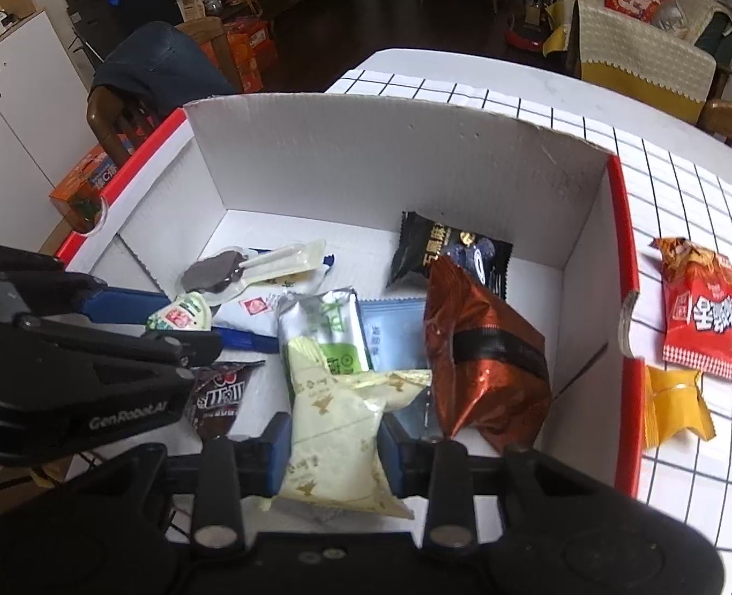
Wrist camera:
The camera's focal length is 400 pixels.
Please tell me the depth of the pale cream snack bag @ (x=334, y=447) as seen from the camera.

130mm

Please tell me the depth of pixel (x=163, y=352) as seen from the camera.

132mm

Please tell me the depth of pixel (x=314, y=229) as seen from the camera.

303mm

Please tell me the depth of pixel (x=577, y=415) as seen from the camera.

163mm

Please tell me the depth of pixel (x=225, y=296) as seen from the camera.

254mm

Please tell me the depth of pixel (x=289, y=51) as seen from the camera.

2170mm

